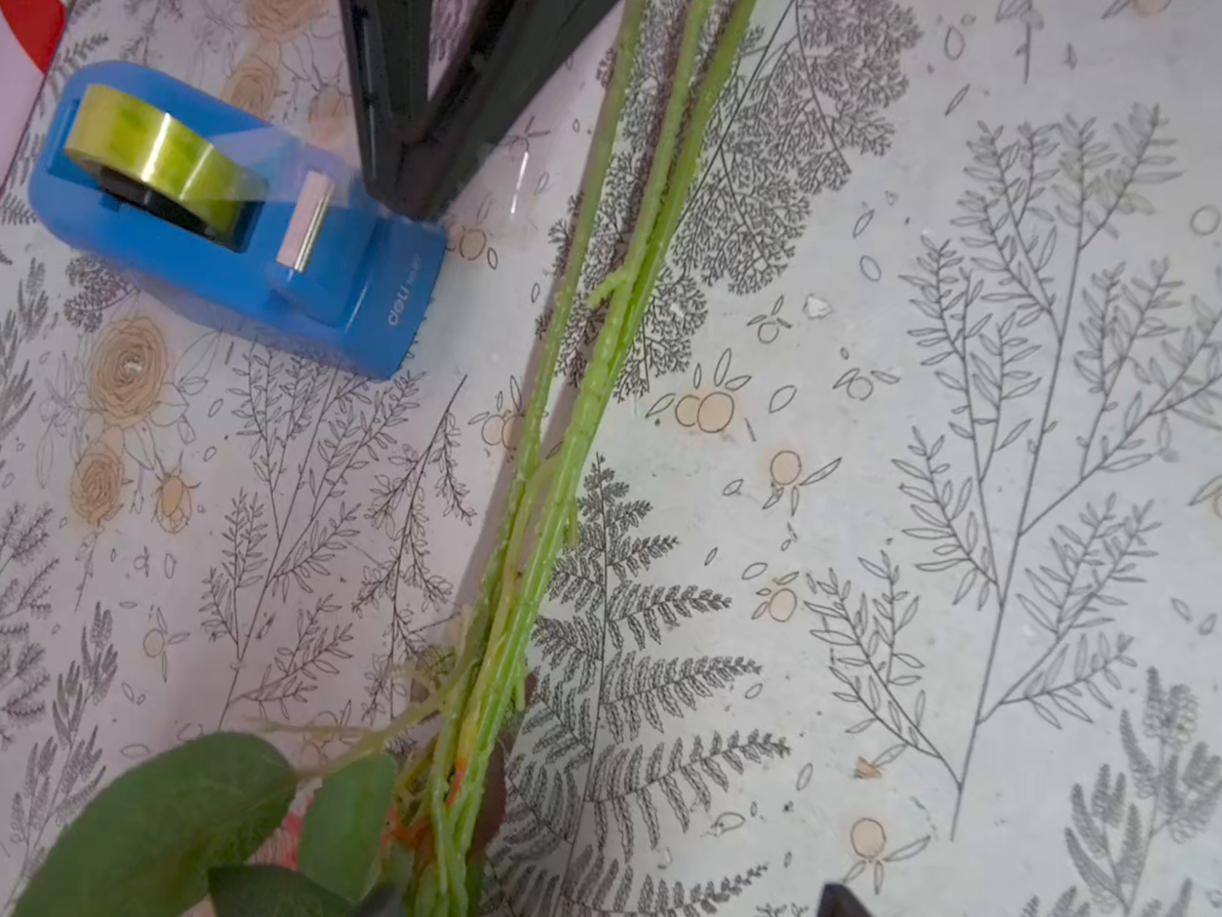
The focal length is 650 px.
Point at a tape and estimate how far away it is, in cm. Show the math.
Position in the image: (158, 159)
Opposite edges: (141, 209), (184, 124)
Apparent size = √((184 − 141)² + (209 − 124)²) = 95 px
Physical size ≈ 2.5 cm
Depth = focal length × physical size / apparent size = 650 × 2.5 / 95 = 17.1 cm
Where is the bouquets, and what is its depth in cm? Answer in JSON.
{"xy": [568, 434], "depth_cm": 17.1}
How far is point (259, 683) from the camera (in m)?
0.211
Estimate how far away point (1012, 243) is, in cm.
16.0
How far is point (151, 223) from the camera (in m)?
0.188
